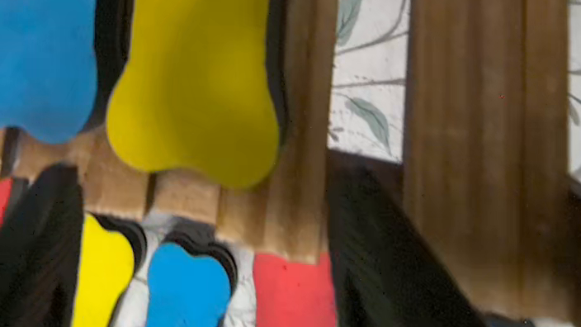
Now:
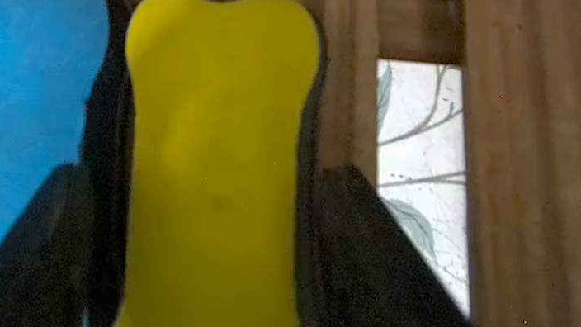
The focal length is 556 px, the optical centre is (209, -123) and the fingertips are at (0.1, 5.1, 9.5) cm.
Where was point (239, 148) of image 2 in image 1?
out of view
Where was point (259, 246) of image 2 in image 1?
[239, 22]
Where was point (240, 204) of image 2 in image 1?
out of view
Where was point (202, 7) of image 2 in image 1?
out of view
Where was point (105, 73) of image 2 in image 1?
out of view
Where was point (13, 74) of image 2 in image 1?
out of view
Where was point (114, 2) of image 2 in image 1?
out of view
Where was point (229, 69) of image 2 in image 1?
out of view
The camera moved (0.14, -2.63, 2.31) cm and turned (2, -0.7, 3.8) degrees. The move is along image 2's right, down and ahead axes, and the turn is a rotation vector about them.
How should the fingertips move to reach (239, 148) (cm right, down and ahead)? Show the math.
Same point in image 1: out of view, so can't triangulate
Estimated depth ≈ 9.8 cm
Right of the camera ≈ 0.5 cm
Down from the camera ≈ 4.4 cm
From the fingertips = (right, down, depth) - fingertips = (0.5, 4.4, 9.8) - (0.1, 5.1, 9.5) = (0.4, -0.7, 0.3) cm
Between the fingers? yes
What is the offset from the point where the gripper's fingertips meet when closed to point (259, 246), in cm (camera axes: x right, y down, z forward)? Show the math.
Same point in image 1: (239, 22)
Lens distortion: small
Corrected for the turn = (239, 22) rotated by (-2, 0.7, -3.8) degrees = (256, 40)
Parallax in y = 40 - 246 = -206 px
Pixels from centre = 40 - (-123) = 163 px
Depth = (focal length × move down - pixels from centre × move ahead) / parallax = (556 × (-2.63) - 163 × 2.31) / (-206) = (-1462.28 - 376.53) / (-206) = -1838.81 / (-206) = 8.9 cm
Right of the camera ≈ 0.8 cm
Down from the camera ≈ 5.5 cm
From the fingertips = (right, down, depth) - fingertips = (0.8, 5.5, 8.9) - (0.1, 5.1, 9.5) = (0.7, 0.4, -0.6) cm
Between the fingers? yes
